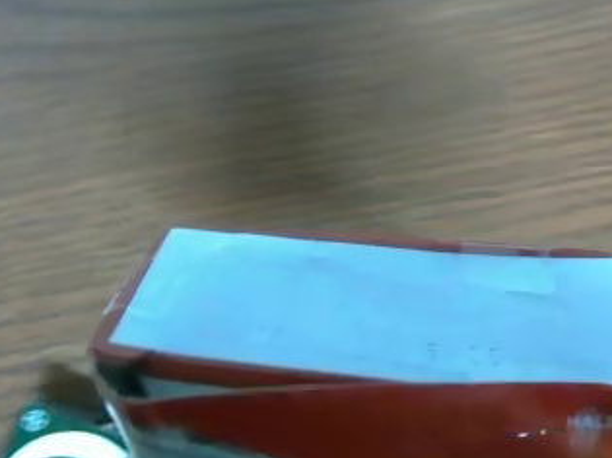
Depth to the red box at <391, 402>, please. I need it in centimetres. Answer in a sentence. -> The camera is separated from the red box at <391, 402> by 6.3 cm.
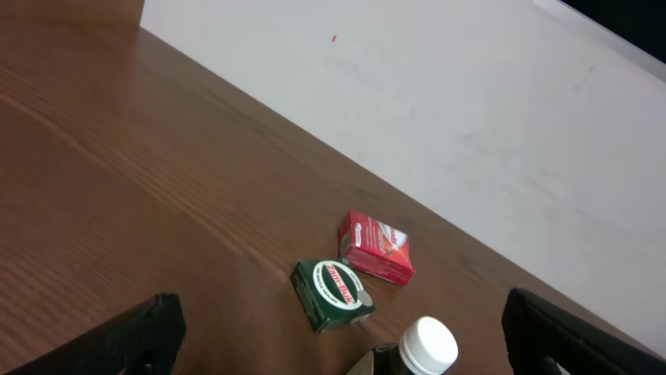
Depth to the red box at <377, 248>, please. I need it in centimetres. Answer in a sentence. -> The camera is separated from the red box at <377, 248> by 38.2 cm.
